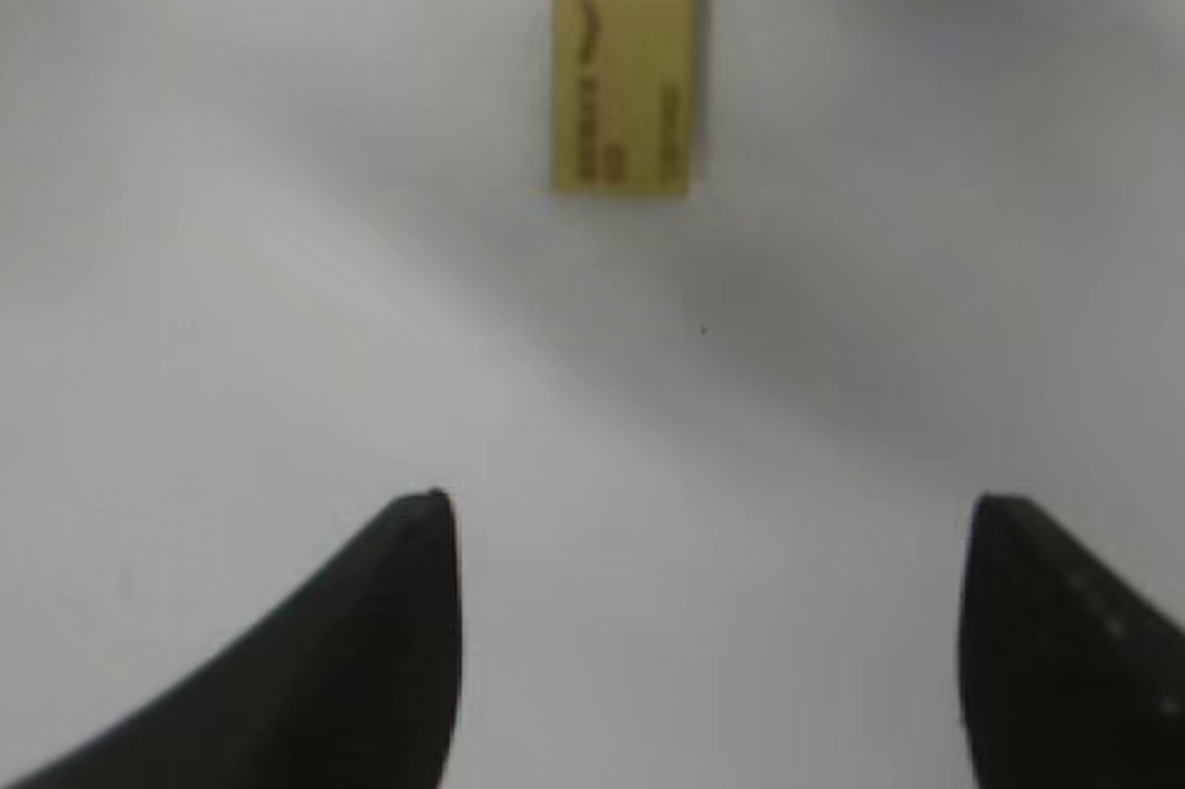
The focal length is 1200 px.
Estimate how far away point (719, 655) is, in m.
0.22
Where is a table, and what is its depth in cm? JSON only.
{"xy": [1122, 86], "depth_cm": 18.8}
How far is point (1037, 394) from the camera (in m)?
0.20
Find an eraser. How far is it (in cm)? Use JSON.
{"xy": [626, 86], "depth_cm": 17.6}
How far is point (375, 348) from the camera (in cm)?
19.7
